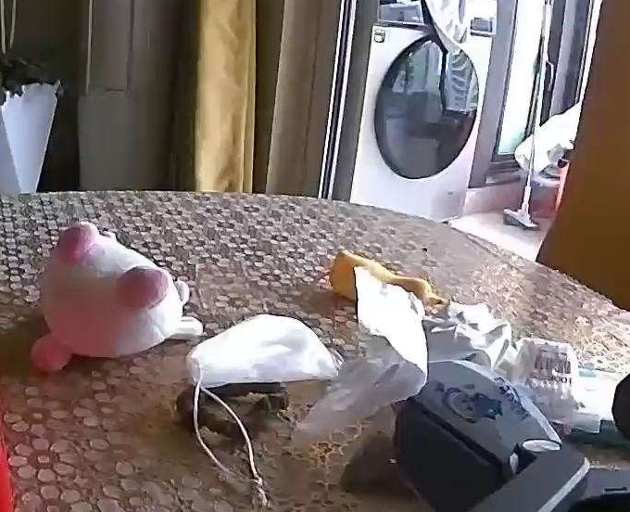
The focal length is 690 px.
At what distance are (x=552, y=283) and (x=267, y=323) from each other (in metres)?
0.388

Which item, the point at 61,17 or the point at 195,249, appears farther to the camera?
the point at 61,17

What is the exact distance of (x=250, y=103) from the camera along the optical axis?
1.847m

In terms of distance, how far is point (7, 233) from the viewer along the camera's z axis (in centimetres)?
68.5

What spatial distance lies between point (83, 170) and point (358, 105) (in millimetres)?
840

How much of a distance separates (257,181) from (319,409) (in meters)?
1.523

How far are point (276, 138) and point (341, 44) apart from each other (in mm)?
316

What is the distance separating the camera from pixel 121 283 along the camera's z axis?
0.466m

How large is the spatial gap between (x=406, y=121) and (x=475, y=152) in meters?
0.490

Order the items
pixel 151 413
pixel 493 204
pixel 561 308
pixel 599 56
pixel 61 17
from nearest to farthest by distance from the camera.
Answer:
pixel 151 413 < pixel 561 308 < pixel 599 56 < pixel 61 17 < pixel 493 204

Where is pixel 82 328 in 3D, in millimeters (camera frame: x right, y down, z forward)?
(-162, 52, 469)

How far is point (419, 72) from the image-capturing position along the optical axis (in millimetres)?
2100

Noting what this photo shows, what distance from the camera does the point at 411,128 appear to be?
2189 millimetres

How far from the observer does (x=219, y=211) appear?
32.48 inches

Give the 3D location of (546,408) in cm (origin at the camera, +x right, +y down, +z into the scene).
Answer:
(17.1, 10.9, 47.8)

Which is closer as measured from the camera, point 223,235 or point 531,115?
point 223,235

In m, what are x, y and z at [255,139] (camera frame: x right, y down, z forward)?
(-0.163, -0.323, 1.912)

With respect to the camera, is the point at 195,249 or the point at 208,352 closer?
the point at 208,352

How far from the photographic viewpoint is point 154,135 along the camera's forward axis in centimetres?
191.1

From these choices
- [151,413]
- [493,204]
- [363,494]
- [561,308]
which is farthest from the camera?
[493,204]

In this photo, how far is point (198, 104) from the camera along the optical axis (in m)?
1.761

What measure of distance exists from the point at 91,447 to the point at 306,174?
5.222 ft

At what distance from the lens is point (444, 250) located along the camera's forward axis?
815mm
